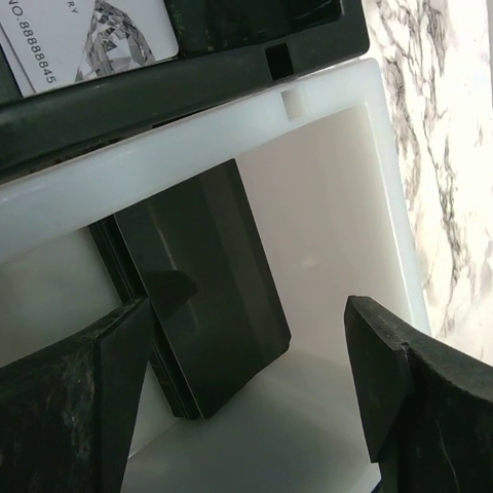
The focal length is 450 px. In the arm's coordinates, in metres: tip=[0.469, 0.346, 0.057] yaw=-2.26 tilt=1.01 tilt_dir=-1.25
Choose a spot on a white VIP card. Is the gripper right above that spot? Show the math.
White VIP card: pixel (74, 41)
Going straight down, the gripper lands at: (205, 293)
Error right in the picture ≈ -0.044 m
Error up in the picture ≈ 0.084 m
Picture right, in the arm's axes = (cos(yaw), sin(yaw)) = (cos(-2.26), sin(-2.26)) = (-0.636, -0.772)
Picture up, in the arm's axes = (-sin(yaw), cos(yaw)) = (0.772, -0.636)
Move = error right × picture right + error up × picture up = -0.044 × (-0.636, -0.772) + 0.084 × (0.772, -0.636) = (0.093, -0.019) m
New position = tip + move = (0.469, 0.346) + (0.093, -0.019) = (0.562, 0.327) m
Length of the move = √(0.093² + (-0.019)²) = 0.095 m
Lined up (within 0.02 m)? 0.095 ≥ 0.02, so no
